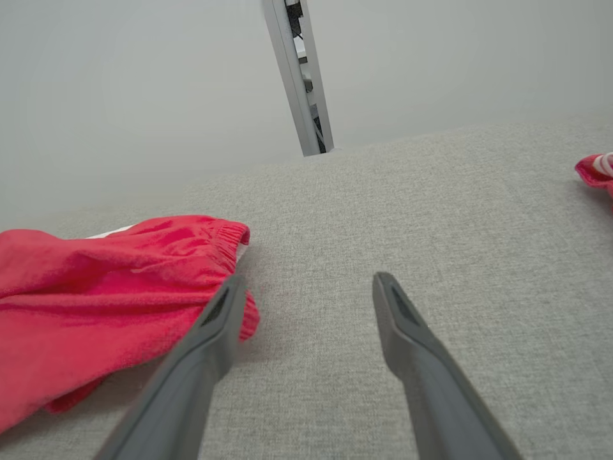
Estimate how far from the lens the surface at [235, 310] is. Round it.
About 4in from the camera.
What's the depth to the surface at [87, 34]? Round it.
It's about 22in away.
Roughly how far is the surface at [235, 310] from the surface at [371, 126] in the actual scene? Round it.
approx 23in
